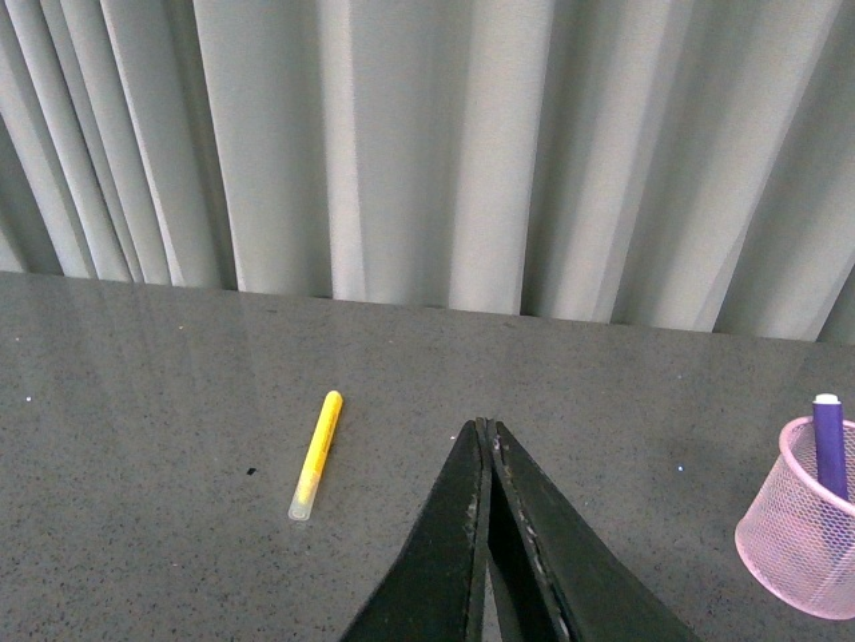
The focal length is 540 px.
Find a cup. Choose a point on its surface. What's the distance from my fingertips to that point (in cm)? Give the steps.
Where the fingertips would meet: at (474, 441), depth ≈ 10.2 cm
Cup: at (802, 535), depth ≈ 32.4 cm
Ahead = object depth − fingertip depth = 32.4 − 10.2 = 22.2 cm
Right of the fingertips ≈ 22.1 cm
Down from the fingertips ≈ 10.5 cm
Straight-line distance = √(ahead² + right² + down²) = √(22.2² + 22.1² + 10.5²) = 33.0 cm
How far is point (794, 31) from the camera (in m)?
0.46
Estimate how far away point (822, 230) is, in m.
0.57
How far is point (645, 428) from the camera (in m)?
0.49
